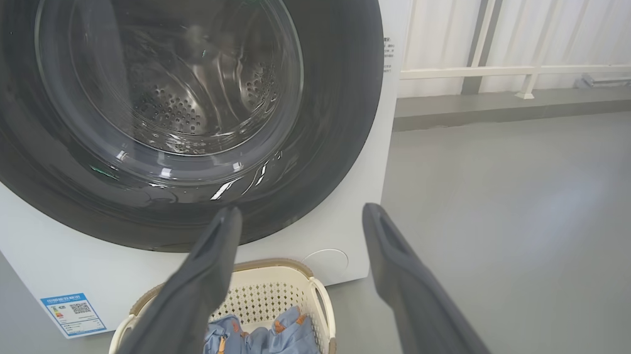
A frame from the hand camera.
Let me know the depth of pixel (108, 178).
37.8 centimeters

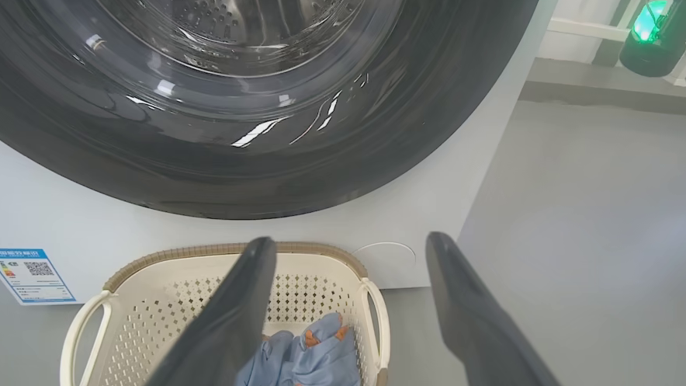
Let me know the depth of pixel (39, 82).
29.1 centimeters

